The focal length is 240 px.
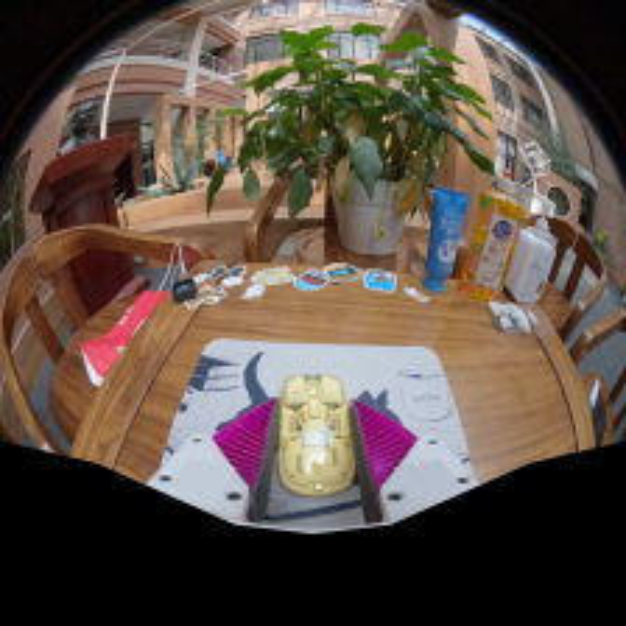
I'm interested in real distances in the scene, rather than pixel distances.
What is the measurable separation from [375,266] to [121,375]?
704 millimetres

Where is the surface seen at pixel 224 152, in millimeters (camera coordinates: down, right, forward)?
(-4402, -2431, 5330)

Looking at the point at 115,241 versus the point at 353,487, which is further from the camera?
the point at 115,241

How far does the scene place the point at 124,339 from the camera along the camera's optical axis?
44.4 cm

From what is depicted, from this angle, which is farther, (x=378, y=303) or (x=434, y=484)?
(x=378, y=303)

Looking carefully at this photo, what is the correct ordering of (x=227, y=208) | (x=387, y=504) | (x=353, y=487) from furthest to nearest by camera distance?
(x=227, y=208)
(x=353, y=487)
(x=387, y=504)

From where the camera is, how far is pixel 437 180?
1281mm

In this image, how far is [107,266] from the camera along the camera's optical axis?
104.5 cm

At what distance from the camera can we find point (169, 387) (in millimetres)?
213

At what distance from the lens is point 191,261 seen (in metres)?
0.54

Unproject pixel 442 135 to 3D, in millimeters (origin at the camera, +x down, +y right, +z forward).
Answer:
(-501, 367, 474)

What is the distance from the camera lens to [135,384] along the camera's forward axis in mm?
208

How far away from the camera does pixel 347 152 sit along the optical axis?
22.66 inches

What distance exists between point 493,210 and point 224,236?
1450mm

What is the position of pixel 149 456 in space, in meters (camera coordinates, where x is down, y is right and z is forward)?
(0.129, -0.146, 0.149)

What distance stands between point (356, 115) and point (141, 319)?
78.9 cm

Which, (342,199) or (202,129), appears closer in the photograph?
(342,199)

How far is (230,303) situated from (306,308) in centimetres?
10.6

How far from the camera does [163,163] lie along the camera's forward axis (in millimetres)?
3552

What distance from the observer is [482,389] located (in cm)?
20.6

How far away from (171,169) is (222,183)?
15.366 feet

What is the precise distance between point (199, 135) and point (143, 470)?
6668 mm

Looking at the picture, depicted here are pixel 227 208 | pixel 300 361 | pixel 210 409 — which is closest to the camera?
pixel 210 409
